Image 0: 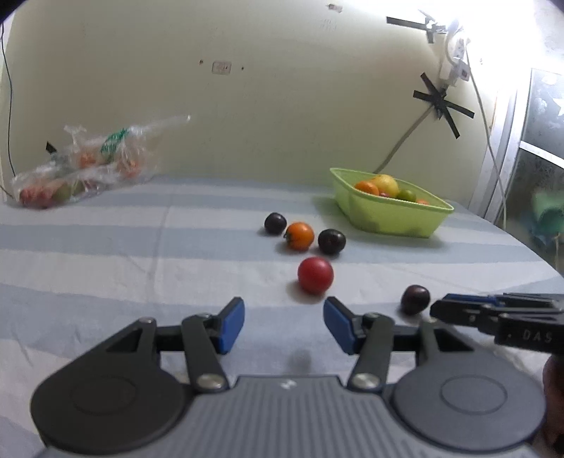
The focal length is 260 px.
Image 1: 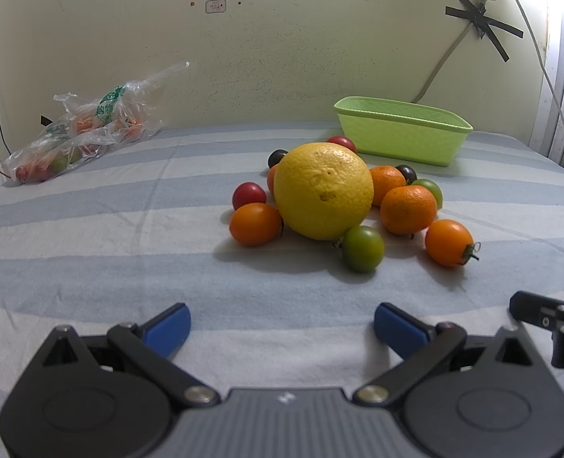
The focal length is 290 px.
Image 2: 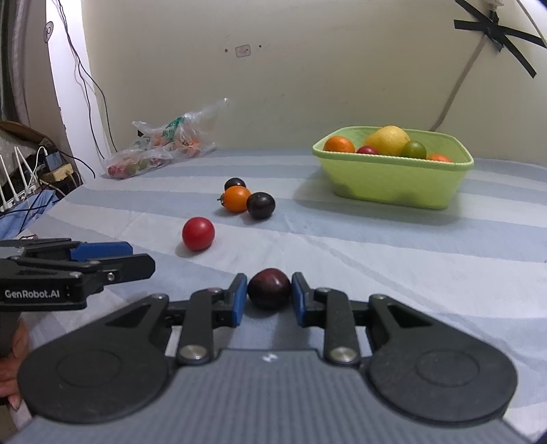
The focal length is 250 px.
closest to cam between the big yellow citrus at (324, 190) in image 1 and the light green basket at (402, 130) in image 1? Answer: the big yellow citrus
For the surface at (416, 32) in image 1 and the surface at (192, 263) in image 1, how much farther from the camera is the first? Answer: 0.223 metres
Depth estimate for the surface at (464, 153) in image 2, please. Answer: 0.212 metres
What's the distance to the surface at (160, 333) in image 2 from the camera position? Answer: 0.072 metres
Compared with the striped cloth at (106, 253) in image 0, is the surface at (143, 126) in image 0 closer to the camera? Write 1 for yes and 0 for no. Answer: 0
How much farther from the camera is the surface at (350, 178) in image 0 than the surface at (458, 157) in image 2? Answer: 0.220 metres
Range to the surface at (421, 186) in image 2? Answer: 0.206 metres
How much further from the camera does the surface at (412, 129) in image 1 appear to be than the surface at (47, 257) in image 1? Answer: 0.092 metres
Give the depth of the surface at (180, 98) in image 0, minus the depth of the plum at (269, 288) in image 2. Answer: 0.262 metres
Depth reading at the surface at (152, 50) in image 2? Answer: 0.490 metres
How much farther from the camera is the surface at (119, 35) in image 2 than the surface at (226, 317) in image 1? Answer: 0.339 metres
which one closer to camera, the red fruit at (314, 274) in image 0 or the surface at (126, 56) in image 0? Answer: the red fruit at (314, 274) in image 0
